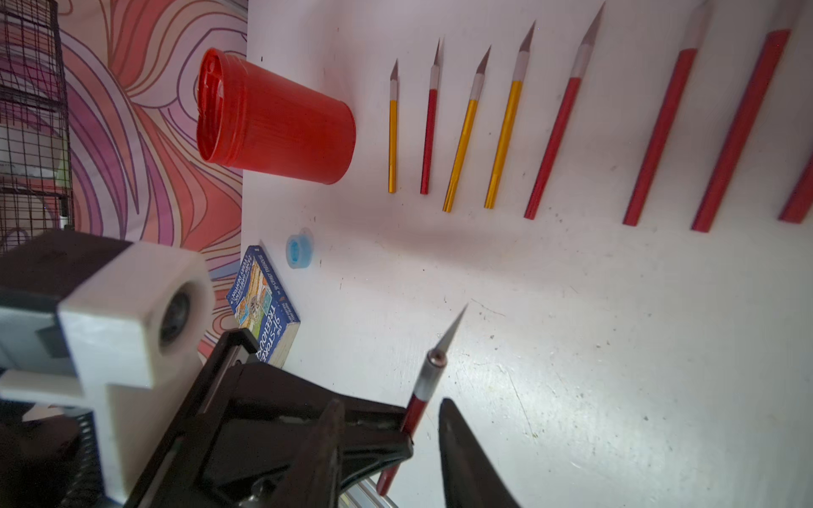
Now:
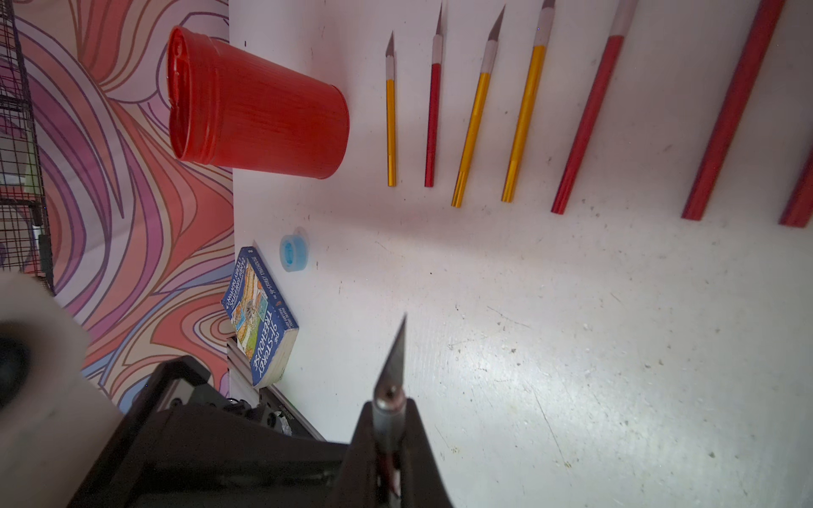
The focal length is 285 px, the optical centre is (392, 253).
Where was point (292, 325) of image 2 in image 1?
[294, 319]
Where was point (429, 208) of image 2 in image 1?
[424, 213]
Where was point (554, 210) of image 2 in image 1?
[526, 216]
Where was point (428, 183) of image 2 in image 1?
[423, 191]
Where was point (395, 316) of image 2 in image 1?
[390, 309]
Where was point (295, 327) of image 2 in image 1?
[297, 320]
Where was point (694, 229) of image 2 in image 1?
[632, 233]
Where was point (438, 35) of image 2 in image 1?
[435, 66]
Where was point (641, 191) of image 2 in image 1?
[593, 202]
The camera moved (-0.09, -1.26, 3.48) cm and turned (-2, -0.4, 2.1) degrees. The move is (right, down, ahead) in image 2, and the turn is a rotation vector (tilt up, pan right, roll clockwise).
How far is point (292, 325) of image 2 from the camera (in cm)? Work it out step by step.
In image 1: (294, 319)
Lens distortion: small
Without the rotation = (294, 319) rotated by (2, 0.4, -2.1) degrees = (299, 312)
Parallax in y = 312 − 325 = -13 px
Pixels from centre = 312 − 253 = 59 px
Depth = (focal length × move down − pixels from centre × move ahead) / parallax = (285 × (-1.26) − 59 × 3.48) / (-13) = (-359.1 − 205.32) / (-13) = -564.42 / (-13) = 43.4 cm
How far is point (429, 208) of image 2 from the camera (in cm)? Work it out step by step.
In image 1: (424, 213)
Lens distortion: small
Without the rotation = (424, 213) rotated by (2, 0.4, -2.1) degrees = (425, 202)
Parallax in y = 202 − 208 = -6 px, too small to triangulate
Depth ≈ 26.1 cm
